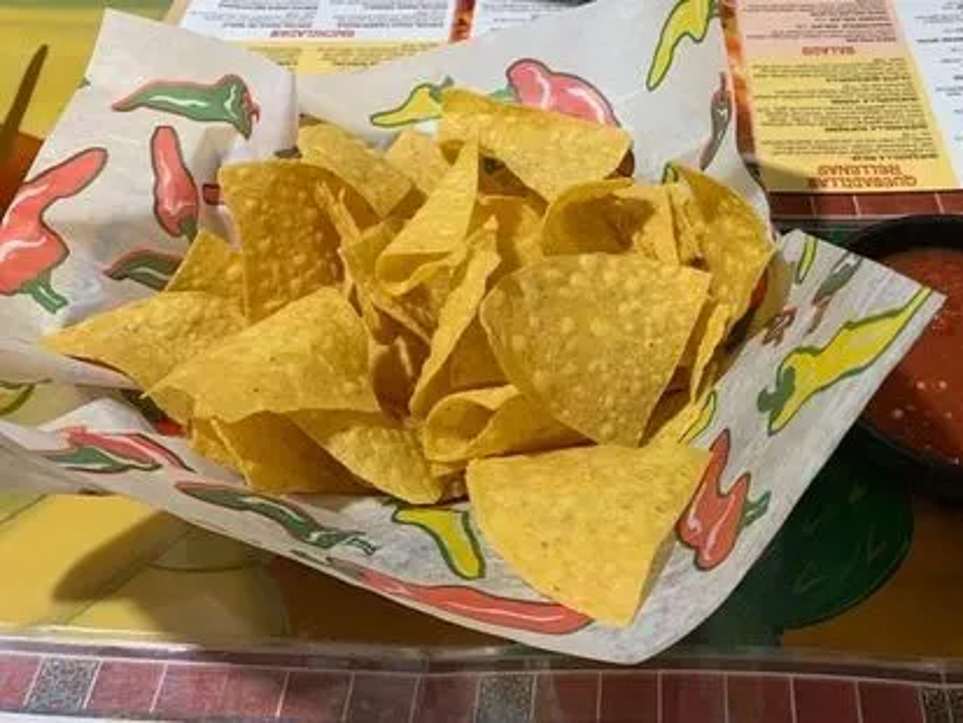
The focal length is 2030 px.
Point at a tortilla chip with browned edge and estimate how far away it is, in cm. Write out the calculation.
Position in the image: (586, 521)
Edge pixels: (479, 525), (684, 509)
Size in pixels = √((684 − 479)² + (525 − 509)²) = 206 px
Real size ≈ 6.0 cm
Distance from the camera = focal length × real size / size in pixels = 2030 × 6.0 / 206 = 59.1 cm
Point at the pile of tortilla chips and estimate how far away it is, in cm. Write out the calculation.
Position in the image: (458, 334)
Edge pixels: (52, 334), (717, 362)
Size in pixels = √((717 − 52)² + (362 − 334)²) = 666 px
Real size ≈ 21.0 cm
Distance from the camera = focal length × real size / size in pixels = 2030 × 21.0 / 666 = 64.0 cm
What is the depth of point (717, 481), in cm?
59.7
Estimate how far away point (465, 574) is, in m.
0.596
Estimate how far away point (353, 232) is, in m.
0.679
